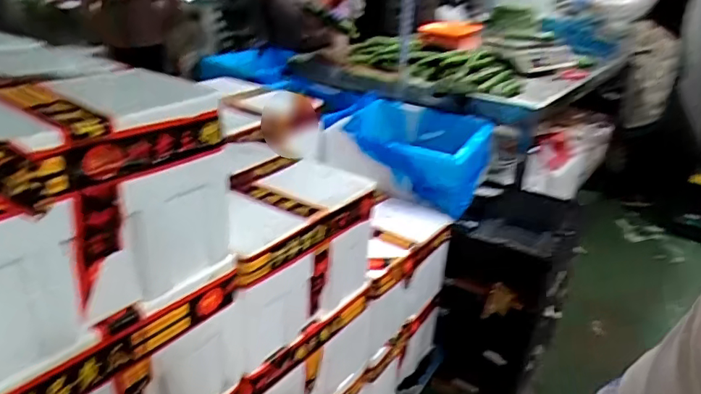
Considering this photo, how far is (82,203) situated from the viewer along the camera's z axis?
1.801 ft

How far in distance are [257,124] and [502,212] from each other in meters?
0.735

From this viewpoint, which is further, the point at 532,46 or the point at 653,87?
the point at 653,87

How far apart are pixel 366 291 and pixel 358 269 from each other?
0.412 ft

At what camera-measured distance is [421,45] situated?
1.893 metres

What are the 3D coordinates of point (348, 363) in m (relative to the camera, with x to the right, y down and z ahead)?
(-0.005, 0.474, 1.495)

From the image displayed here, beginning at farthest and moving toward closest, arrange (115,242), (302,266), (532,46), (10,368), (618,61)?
(618,61) → (532,46) → (302,266) → (115,242) → (10,368)

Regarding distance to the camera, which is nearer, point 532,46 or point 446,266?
point 446,266

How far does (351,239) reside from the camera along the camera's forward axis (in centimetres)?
121.5

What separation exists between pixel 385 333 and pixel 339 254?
394 mm

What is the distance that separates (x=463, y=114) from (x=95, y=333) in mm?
1272

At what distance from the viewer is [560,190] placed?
6.643 feet

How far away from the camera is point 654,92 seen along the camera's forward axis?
2353 mm

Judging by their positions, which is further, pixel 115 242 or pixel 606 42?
pixel 606 42

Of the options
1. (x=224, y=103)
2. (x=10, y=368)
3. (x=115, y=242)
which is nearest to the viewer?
(x=10, y=368)

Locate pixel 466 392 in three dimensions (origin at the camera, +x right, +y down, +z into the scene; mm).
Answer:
(361, 608, 1635)

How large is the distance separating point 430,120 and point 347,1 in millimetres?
666

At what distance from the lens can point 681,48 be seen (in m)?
2.325

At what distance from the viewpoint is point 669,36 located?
88.57 inches

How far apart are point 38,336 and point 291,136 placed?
37.00 inches

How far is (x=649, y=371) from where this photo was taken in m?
0.339

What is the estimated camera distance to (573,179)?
211.7 cm

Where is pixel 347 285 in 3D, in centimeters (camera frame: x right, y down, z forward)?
(-0.6, 21.7, 128.9)
